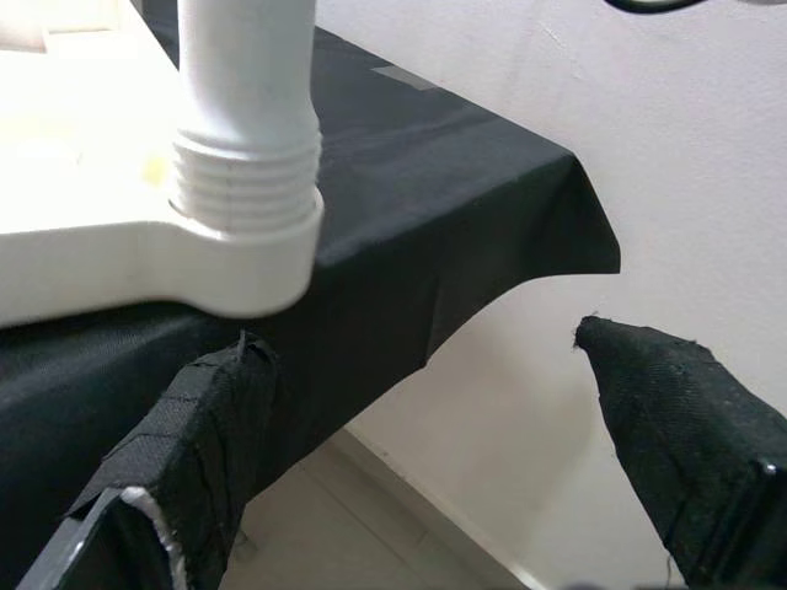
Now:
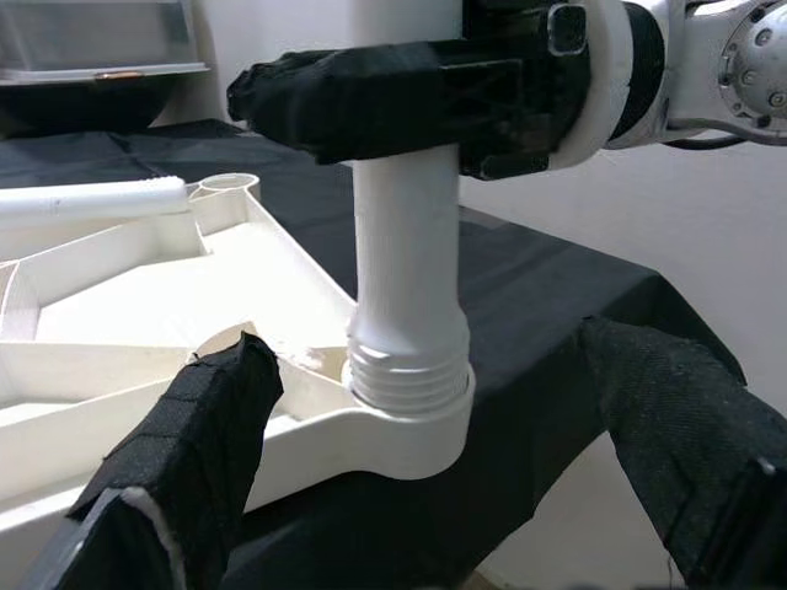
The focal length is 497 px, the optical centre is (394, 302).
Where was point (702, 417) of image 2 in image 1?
on the gripper
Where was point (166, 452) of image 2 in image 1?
on the gripper
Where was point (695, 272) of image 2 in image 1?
[605, 162]
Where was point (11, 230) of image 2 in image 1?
out of view
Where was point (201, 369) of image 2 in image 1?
on the gripper
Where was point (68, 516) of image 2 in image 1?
on the gripper
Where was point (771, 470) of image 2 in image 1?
on the gripper
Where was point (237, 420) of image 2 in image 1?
on the gripper
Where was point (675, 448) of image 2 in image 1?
on the gripper
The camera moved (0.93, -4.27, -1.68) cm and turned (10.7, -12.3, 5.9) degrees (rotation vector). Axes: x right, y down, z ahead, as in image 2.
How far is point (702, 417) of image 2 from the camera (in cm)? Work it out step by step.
In image 1: it moves with the camera, so can't triangulate
Estimated depth: about 6.8 cm
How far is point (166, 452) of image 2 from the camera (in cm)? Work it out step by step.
In image 1: it moves with the camera, so can't triangulate
Estimated depth: about 6.4 cm
